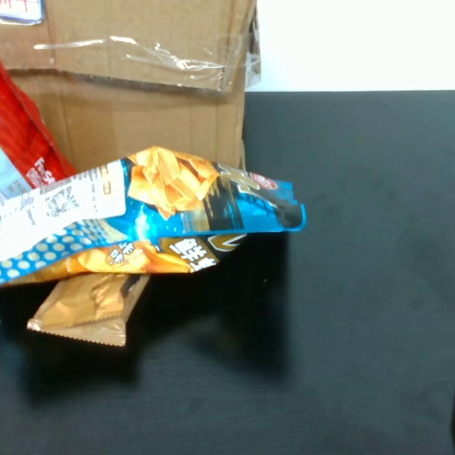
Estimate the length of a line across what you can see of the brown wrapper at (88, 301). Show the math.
Actual span ≈ 4.5 cm
Endpoints: (81, 340), (93, 274)
Span in pixels = √((93 - 81)² + (340 - 274)²) = 67 px
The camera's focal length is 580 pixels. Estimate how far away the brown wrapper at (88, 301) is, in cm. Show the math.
Depth = focal length · actual span / span in pixels = 580 · 4.5 / 67 = 39.0 cm
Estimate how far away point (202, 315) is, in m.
0.396
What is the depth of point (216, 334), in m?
0.384
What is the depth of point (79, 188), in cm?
36.5
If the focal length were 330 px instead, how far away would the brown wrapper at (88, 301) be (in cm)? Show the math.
Depth = focal length · actual span / span in pixels = 330 · 4.5 / 67 = 22.2 cm
